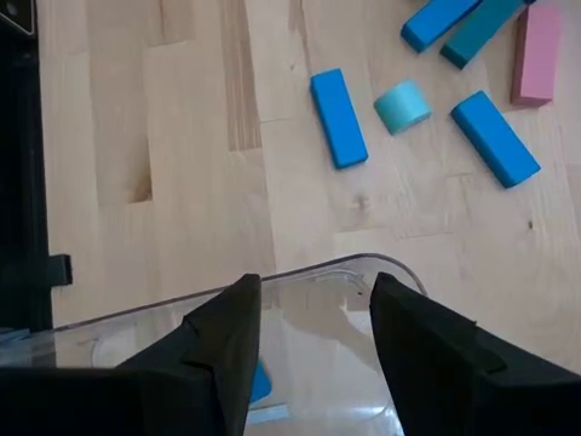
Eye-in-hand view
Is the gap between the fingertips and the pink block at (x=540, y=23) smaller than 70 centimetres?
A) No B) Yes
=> B) Yes
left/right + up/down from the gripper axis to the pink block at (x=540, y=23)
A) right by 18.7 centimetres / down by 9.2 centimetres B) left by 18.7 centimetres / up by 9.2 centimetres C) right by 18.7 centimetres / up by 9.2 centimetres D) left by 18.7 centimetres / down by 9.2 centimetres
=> C) right by 18.7 centimetres / up by 9.2 centimetres
